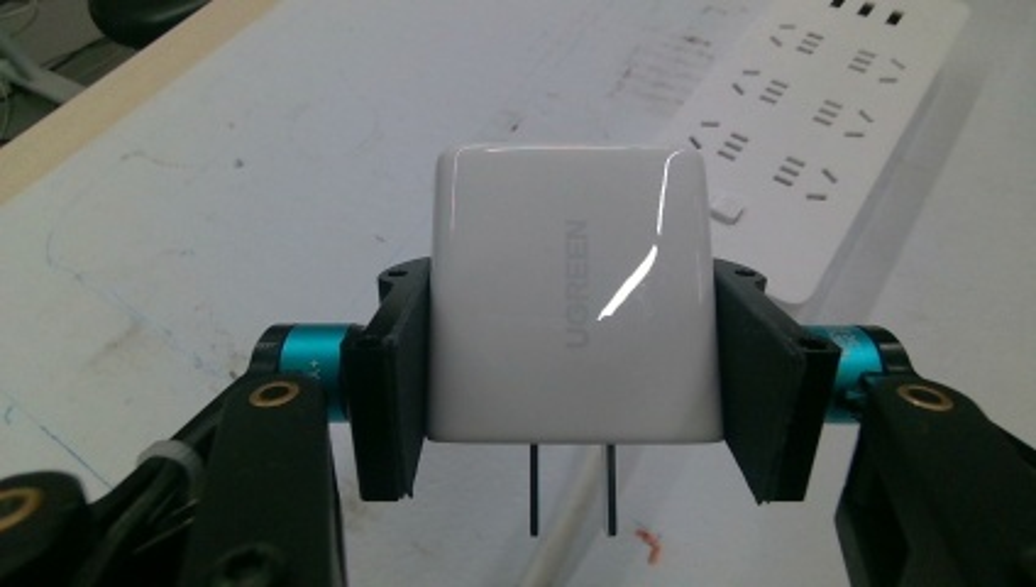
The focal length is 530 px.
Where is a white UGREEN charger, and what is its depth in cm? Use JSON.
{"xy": [572, 302], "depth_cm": 9.5}
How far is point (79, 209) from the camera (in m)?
0.278
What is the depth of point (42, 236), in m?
0.271
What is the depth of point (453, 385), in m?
0.094
